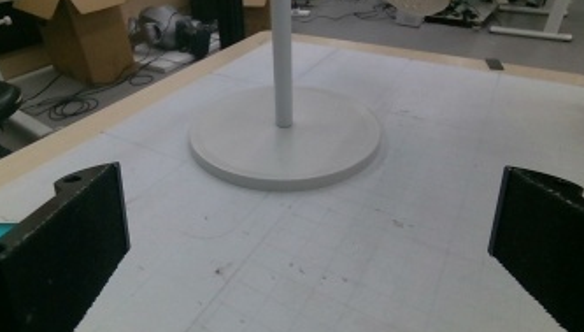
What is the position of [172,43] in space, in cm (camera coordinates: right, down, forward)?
(-81.3, -83.5, 252.8)

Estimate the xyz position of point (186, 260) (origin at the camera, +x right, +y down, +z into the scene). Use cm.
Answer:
(-7.9, 7.1, 28.1)

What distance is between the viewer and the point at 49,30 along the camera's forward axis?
81.68 inches

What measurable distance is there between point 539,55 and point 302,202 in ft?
9.048

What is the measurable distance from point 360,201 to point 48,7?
85.33 inches

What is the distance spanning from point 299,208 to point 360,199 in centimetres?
5.5

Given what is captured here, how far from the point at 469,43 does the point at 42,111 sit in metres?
2.700

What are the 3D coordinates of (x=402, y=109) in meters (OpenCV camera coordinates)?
(0.136, -0.070, 0.480)

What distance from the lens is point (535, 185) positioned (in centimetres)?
7.2

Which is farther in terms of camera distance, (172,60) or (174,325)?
(172,60)

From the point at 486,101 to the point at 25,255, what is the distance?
540 millimetres

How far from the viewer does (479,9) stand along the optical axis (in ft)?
9.959

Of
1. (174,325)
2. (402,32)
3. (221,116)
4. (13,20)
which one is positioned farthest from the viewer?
(402,32)

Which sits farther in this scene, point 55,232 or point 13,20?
point 13,20

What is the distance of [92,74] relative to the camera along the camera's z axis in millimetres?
2086

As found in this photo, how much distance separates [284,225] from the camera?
12.27 inches

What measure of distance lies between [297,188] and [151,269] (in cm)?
14.0

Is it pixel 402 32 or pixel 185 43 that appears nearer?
pixel 185 43

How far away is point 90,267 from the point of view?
0.076 meters

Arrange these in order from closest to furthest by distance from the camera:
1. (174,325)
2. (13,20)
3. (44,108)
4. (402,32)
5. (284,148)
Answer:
(174,325)
(284,148)
(44,108)
(13,20)
(402,32)

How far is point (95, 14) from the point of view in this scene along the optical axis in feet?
6.490

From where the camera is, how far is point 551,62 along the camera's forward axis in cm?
238.9

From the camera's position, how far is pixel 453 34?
112.64 inches
